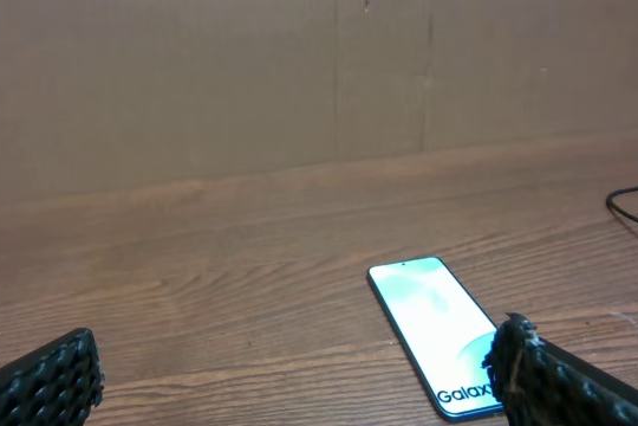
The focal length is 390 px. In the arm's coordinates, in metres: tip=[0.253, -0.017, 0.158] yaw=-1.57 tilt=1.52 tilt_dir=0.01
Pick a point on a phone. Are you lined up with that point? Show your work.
Phone: at (443, 326)
Going straight down, the gripper lands: below the image
Offset right in the image ≈ 0.116 m
Offset up in the image ≈ 0.156 m
Image right, in the arm's axes = (cos(yaw), sin(yaw)) = (cos(-1.57), sin(-1.57)) = (0.001, -1.000)
Image up, in the arm's axes = (-sin(yaw), cos(yaw)) = (1.000, 0.001)
Move = offset right × image right + offset up × image up = 0.116 × (0.001, -1.000) + 0.156 × (1.000, 0.001) = (0.156, -0.116) m
New position = tip + move = (0.253, -0.017) + (0.156, -0.116) = (0.409, -0.133) m
Distance to move = √(0.156² + (-0.116)²) = 0.194 m
Lined up (within 0.02 m)? 0.194 ≥ 0.02, so no
